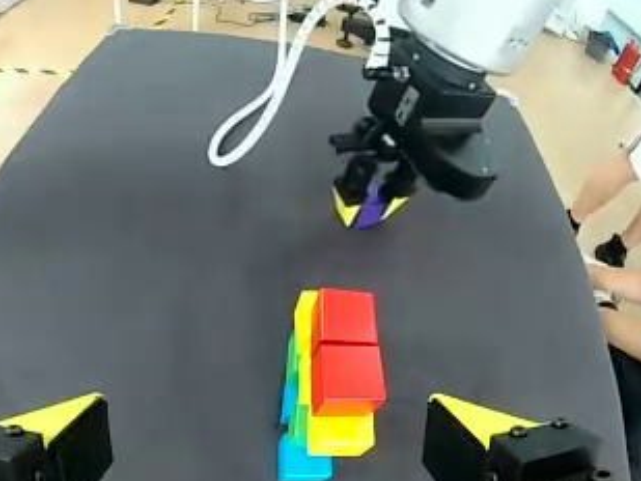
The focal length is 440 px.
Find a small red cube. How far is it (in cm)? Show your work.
Position in the image: (345, 368)
Endpoints: (312, 379), (384, 379)
Size in pixels = 384 - 312 = 72 px
Physical size: about 3.5 cm
Distance = focal length * physical size / size in pixels = 440 * 3.5 / 72 = 21.4 cm
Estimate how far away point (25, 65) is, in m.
1.817
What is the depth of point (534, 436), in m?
0.072
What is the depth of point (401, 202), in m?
0.422
